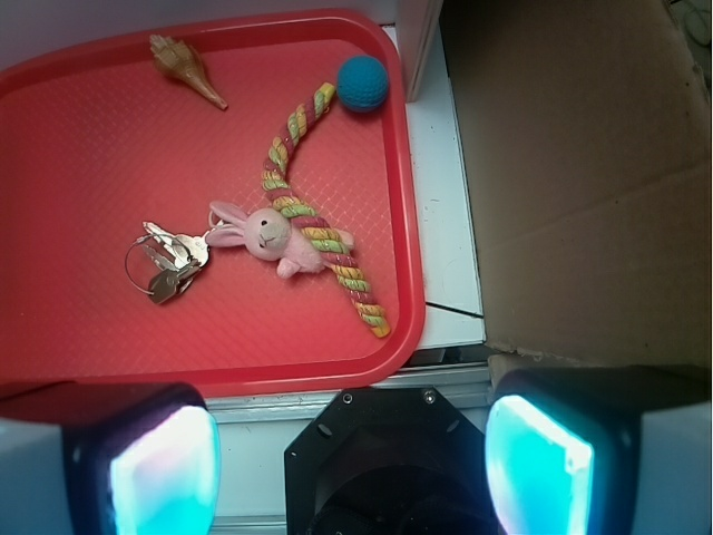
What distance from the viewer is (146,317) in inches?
11.61

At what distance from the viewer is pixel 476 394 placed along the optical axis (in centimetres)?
28.8

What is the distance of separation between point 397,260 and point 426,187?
66mm

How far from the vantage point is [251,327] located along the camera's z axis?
29.3cm

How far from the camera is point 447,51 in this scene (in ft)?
1.011

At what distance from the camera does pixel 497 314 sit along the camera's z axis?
10.51 inches

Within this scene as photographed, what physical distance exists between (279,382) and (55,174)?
0.268m

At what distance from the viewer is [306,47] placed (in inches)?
12.40

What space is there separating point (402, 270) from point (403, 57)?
0.174 metres

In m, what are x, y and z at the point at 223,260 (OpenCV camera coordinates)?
(-0.094, -0.010, 0.298)

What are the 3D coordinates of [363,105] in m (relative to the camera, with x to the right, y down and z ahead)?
(0.020, -0.132, 0.287)

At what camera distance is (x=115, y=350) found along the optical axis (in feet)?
0.959

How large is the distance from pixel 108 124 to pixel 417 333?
318mm

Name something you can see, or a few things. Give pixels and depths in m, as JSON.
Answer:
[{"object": "small pink plush rabbit", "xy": [264, 234], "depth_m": 0.258}, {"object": "attached metal keys", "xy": [168, 264], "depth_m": 0.294}, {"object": "small blue ball", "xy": [364, 83], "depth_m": 0.276}, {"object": "tan spiral seashell", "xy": [186, 66], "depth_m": 0.299}, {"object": "red textured plastic tray", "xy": [88, 166], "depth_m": 0.307}]

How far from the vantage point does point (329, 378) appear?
27.7 cm
